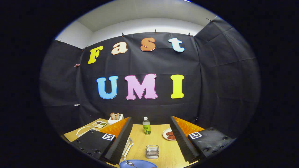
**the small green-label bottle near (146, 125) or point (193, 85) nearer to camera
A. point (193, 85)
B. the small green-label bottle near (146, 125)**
B

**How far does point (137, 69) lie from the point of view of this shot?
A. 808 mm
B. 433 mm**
A

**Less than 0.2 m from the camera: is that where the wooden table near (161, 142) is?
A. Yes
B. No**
B

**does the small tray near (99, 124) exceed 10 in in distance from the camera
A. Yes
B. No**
A

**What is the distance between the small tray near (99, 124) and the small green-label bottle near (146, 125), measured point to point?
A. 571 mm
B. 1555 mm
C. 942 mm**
A

